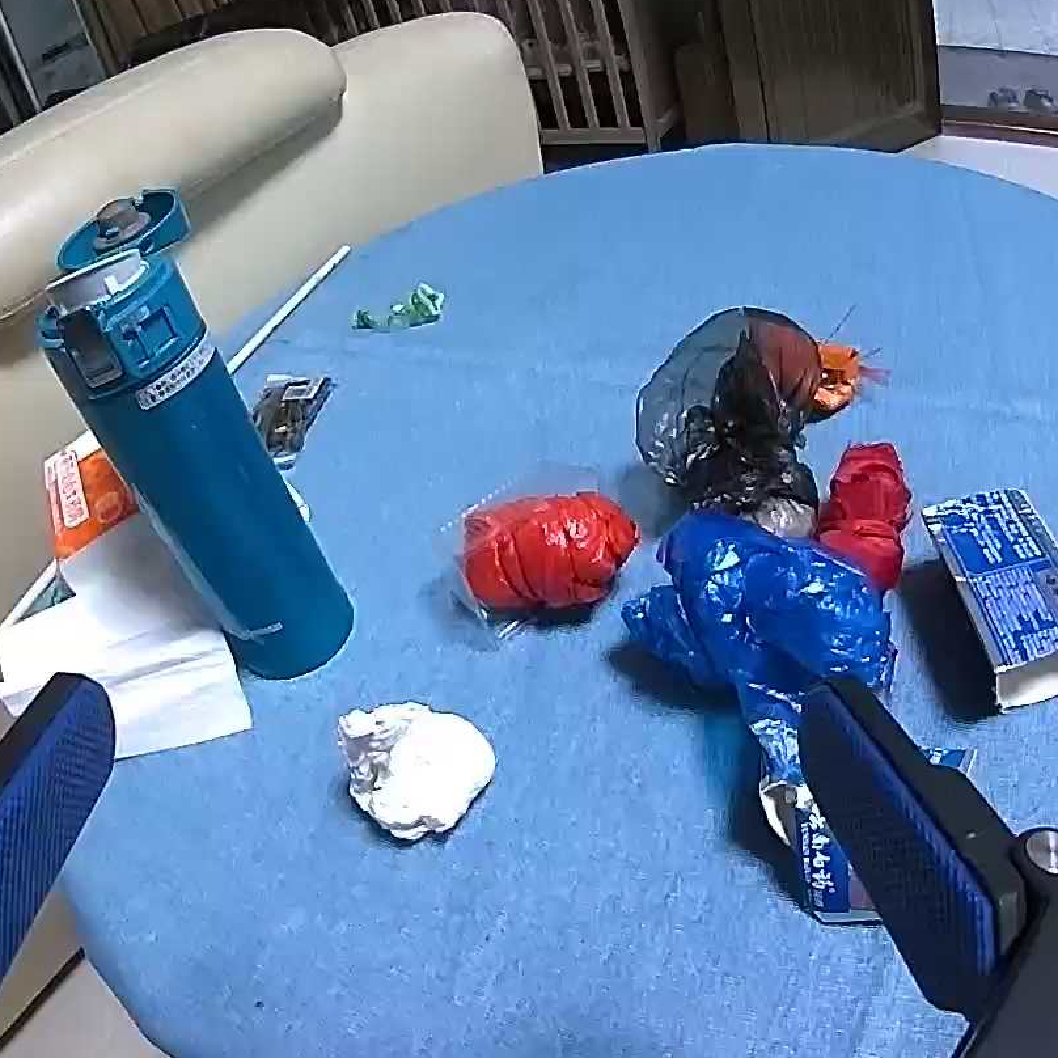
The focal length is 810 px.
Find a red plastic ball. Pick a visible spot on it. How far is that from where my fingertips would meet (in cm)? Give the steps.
Where the fingertips would meet: at (450, 659), depth ≈ 13.1 cm
Red plastic ball: at (549, 550), depth ≈ 35.2 cm
Ahead = object depth - fingertip depth = 35.2 - 13.1 = 22.1 cm
Right of the fingertips ≈ 4.3 cm
Down from the fingertips ≈ 1.0 cm
Straight-line distance = √(ahead² + right² + down²) = √(22.1² + 4.3² + 1.0²) = 22.5 cm
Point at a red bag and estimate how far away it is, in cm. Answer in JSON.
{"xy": [867, 508], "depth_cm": 31.4}
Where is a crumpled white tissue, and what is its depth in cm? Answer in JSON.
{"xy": [415, 770], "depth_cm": 29.5}
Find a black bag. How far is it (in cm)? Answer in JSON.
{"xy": [729, 417], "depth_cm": 36.1}
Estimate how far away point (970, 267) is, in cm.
50.1
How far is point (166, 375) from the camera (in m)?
0.291
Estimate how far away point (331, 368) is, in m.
0.623
